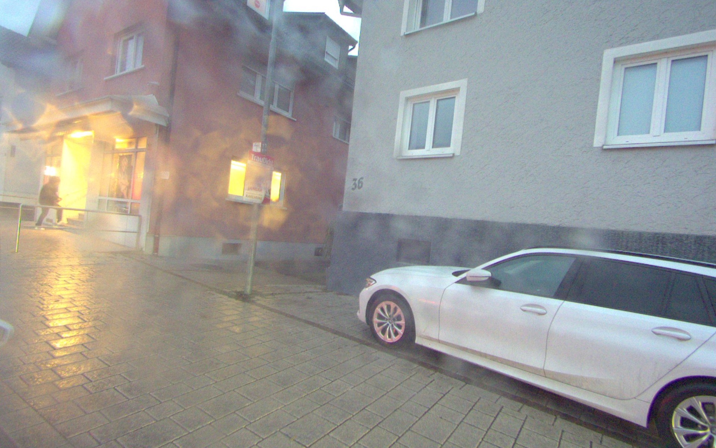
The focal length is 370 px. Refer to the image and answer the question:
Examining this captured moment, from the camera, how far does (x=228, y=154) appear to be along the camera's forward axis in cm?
1136

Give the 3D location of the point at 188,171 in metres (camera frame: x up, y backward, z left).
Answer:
(1.69, -10.35, 4.81)

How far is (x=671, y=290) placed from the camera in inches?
112

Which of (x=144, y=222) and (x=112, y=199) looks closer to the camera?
(x=144, y=222)

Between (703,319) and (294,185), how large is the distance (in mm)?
12339

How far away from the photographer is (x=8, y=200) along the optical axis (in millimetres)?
16830

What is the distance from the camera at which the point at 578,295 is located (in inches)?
126

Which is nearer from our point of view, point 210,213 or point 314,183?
point 210,213

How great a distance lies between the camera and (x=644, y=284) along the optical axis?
117 inches

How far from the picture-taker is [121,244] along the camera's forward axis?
1019 centimetres

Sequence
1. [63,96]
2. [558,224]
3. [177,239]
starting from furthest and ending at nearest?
[63,96] → [177,239] → [558,224]

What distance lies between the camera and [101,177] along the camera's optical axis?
445 inches

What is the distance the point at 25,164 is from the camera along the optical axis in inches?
679

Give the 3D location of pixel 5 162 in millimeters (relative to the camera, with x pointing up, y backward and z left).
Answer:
(3135, -16736, 16135)

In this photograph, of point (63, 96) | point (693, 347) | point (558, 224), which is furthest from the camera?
point (63, 96)

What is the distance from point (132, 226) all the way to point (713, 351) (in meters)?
11.3

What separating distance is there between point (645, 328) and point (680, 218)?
2.45 metres

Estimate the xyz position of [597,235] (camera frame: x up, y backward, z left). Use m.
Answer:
(-0.01, -4.90, -3.17)

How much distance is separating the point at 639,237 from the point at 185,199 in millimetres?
10220

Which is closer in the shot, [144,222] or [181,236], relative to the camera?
[144,222]

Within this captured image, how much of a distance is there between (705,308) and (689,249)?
2074 mm

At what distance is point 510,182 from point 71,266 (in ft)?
26.3

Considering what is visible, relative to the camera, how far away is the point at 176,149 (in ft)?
32.9
